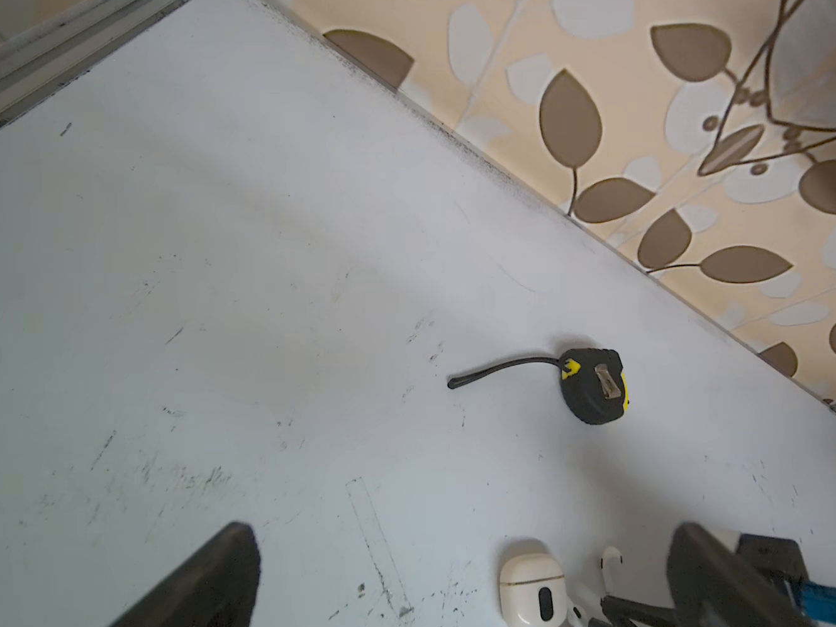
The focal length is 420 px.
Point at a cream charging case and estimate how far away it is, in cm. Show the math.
Pixel: (535, 602)
Edge pixels: (500, 596), (565, 591)
Span in pixels = sqrt((565 - 500)^2 + (596 - 591)^2) = 65 px
Physical span: about 4.9 cm
Distance = focal length * physical span / span in pixels = 420 * 4.9 / 65 = 31.7 cm
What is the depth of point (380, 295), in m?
0.358
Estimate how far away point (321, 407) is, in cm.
29.3
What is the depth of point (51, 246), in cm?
25.1
